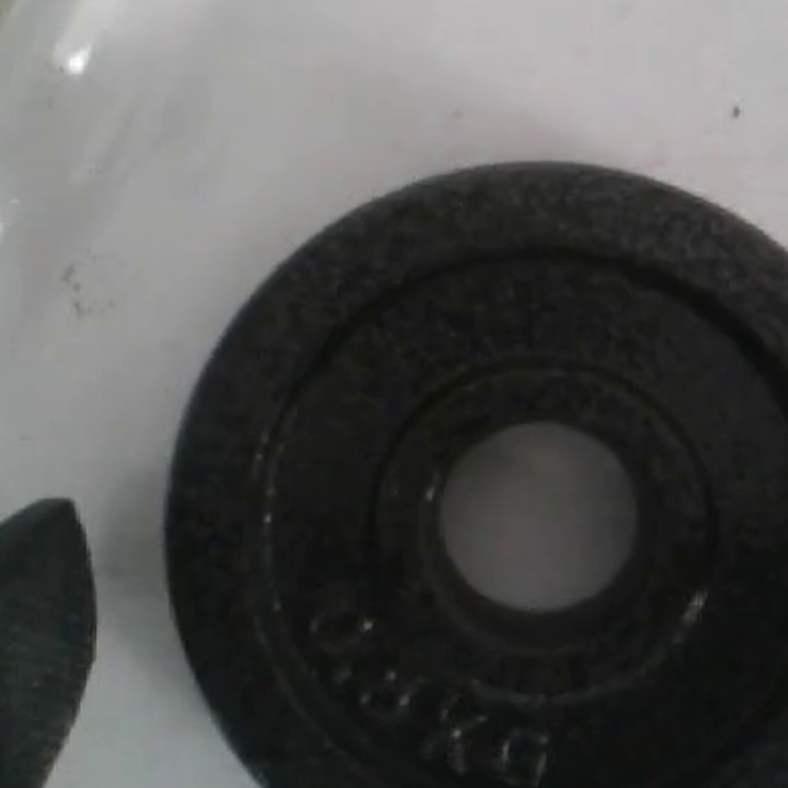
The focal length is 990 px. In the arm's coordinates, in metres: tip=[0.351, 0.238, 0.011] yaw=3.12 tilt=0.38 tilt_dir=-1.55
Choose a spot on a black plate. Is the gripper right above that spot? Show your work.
Black plate: at (547, 282)
Spot straight below the gripper: (499, 535)
Gap right in the image ≈ 0.005 m
Gap up in the image ≈ 0.033 m
Image right, in the arm's axes = (cos(yaw), sin(yaw)) = (cos(3.12), sin(3.12)) = (-1.000, 0.022)
Image up, in the arm's axes = (-sin(yaw), cos(yaw)) = (-0.022, -1.000)
Move = gap right × image right + gap up × image up = 0.005 × (-1.000, 0.022) + 0.033 × (-0.022, -1.000) = (-0.006, -0.033) m
Target = tip + move = (0.351, 0.238) + (-0.006, -0.033) = (0.345, 0.205) m
Length of the move = √((-0.006)² + (-0.033)²) = 0.034 m
Lined up (within 0.02 m)? 0.034 ≥ 0.02, so no
